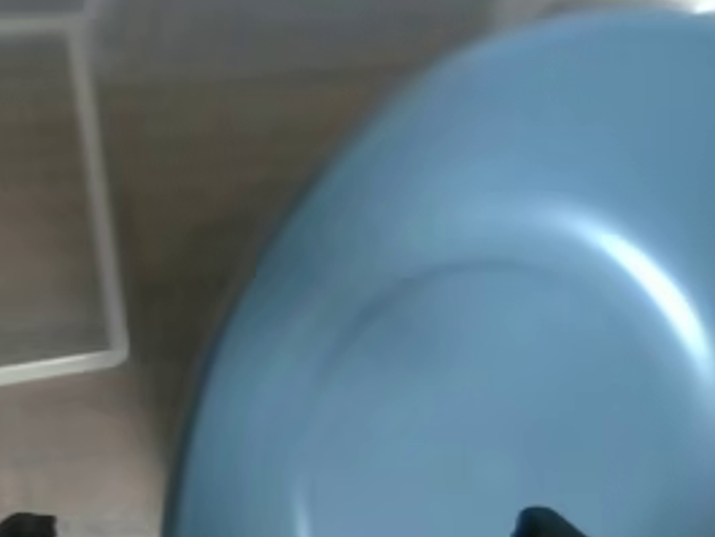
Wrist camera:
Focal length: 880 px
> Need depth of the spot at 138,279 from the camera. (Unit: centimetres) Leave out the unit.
18.8
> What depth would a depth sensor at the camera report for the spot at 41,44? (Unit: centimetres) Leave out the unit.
18.4
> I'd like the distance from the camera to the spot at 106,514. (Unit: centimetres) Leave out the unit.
18.3
